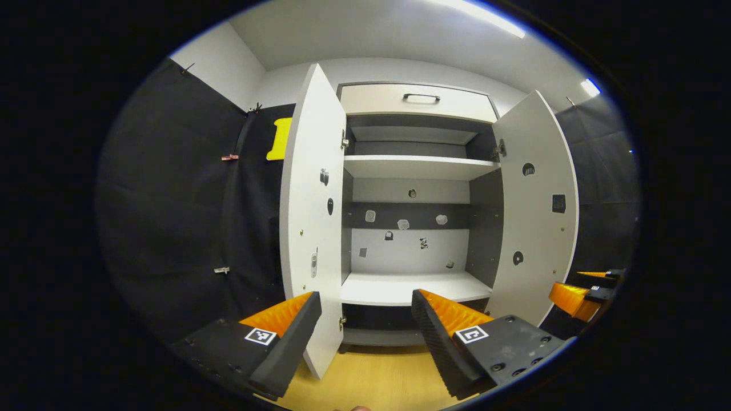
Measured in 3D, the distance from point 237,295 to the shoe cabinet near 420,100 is 53.5 inches.
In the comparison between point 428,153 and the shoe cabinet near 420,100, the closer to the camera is the shoe cabinet near 420,100.
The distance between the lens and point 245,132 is 31.5 inches.
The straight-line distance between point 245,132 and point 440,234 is 46.3 inches.
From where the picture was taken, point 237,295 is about 30.1 inches away.
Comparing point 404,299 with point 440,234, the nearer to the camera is point 404,299.
